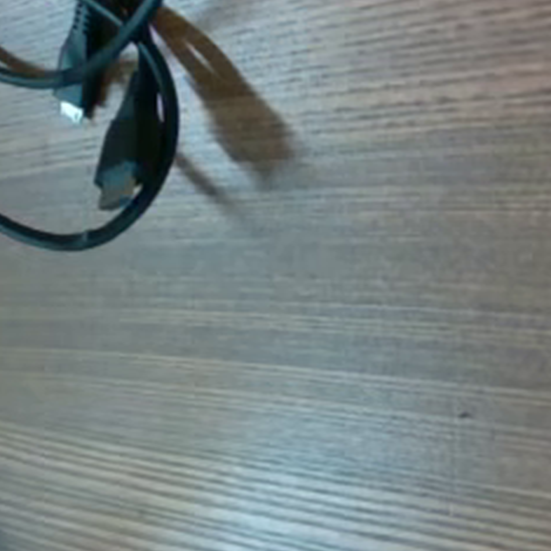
Could you tell me the width of the black plug at column 134, row 134?
approximately 19 millimeters
